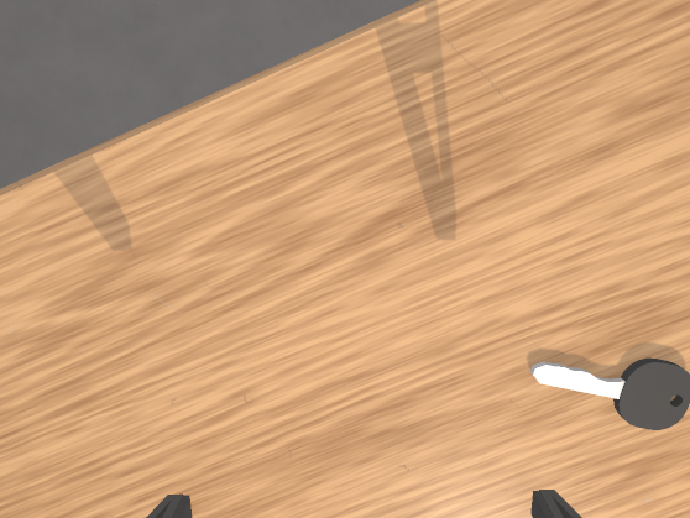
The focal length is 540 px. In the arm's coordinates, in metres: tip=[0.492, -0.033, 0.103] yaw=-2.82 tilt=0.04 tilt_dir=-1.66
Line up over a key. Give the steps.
Key: at (631, 391)
Going straight down, the gripper lands at: (359, 421)
Gap right in the image ≈ 0.085 m
Gap up in the image ≈ 0.012 m
Image right, in the arm's axes = (cos(yaw), sin(yaw)) = (cos(-2.82), sin(-2.82)) = (-0.949, -0.316)
Image up, in the arm's axes = (-sin(yaw), cos(yaw)) = (0.316, -0.949)
Move = gap right × image right + gap up × image up = 0.085 × (-0.949, -0.316) + 0.012 × (0.316, -0.949) = (-0.077, -0.038) m
Goal = tip + move = (0.492, -0.033) + (-0.077, -0.038) = (0.415, -0.071) m
Length of the move = √((-0.077)² + (-0.038)²) = 0.086 m
Lined up before the move (within 0.02 m)? 0.086 ≥ 0.02, so no
